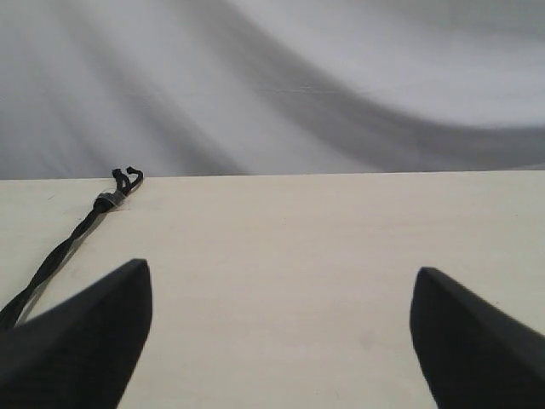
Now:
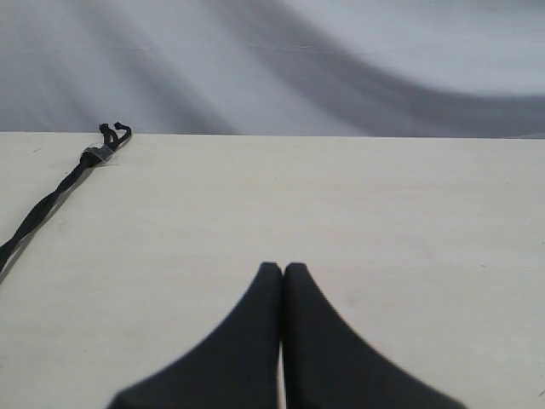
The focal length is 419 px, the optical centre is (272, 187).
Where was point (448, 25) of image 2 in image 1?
[447, 62]
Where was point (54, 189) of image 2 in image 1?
[69, 236]
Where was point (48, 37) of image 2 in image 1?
[63, 87]
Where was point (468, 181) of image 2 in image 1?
[475, 216]
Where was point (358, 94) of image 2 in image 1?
[362, 130]
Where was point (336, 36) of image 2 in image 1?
[338, 76]
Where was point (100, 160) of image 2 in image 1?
[113, 205]
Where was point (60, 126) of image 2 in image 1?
[74, 171]
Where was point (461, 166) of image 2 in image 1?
[468, 201]
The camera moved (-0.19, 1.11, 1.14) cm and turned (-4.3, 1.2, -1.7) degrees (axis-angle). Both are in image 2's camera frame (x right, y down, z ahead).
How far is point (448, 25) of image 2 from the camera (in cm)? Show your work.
In image 1: (447, 62)
Lens distortion: small
With the camera's turn undone = (447, 62) rotated by (4.3, -1.2, 1.7) degrees = (445, 33)
Parallax in y = 33 - 25 = 8 px, too small to triangulate
Depth by eye ≈ 84.1 cm
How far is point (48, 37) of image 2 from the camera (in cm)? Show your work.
In image 1: (63, 87)
Lens distortion: small
With the camera's turn undone = (63, 87) rotated by (4.3, -1.2, 1.7) degrees = (51, 45)
Parallax in y = 45 - 37 = 8 px, too small to triangulate
Depth by eye ≈ 86.0 cm
